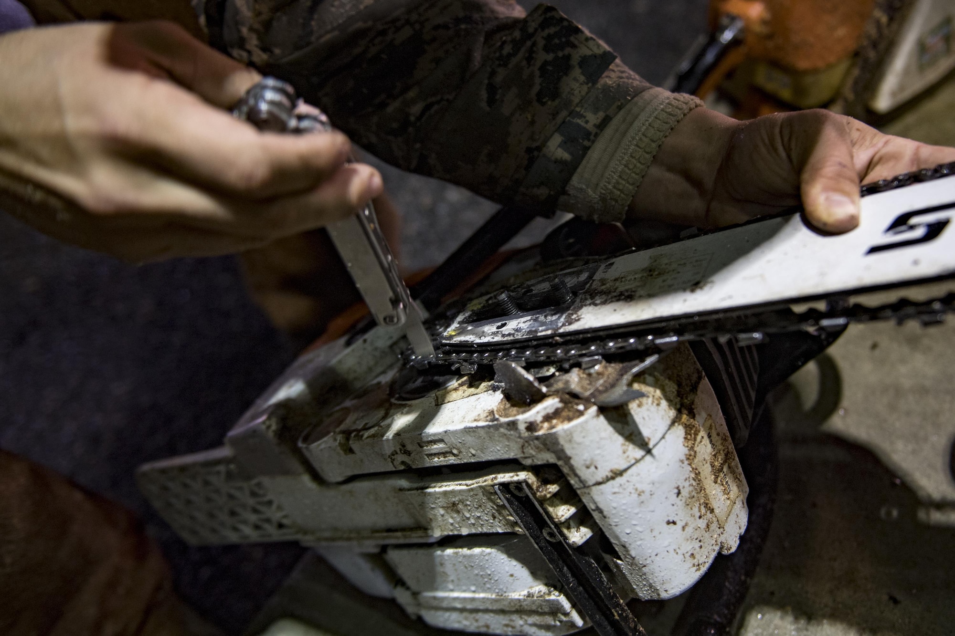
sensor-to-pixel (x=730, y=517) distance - 358 millimeters
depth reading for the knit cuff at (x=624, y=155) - 400 millimeters
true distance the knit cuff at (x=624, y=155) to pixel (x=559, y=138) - 35 millimeters
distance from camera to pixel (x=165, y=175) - 278 millimeters
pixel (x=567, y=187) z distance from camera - 415 millimeters
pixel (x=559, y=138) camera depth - 412 millimeters
